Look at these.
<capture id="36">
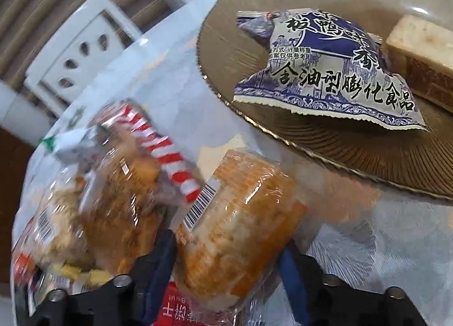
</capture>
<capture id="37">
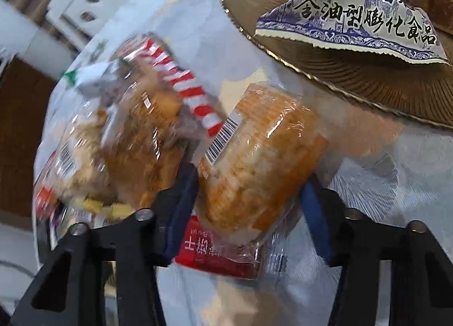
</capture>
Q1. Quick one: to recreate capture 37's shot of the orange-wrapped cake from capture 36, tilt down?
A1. Yes.

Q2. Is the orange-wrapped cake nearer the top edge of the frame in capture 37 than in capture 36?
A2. Yes.

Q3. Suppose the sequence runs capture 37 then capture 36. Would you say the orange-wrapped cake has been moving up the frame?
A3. No.

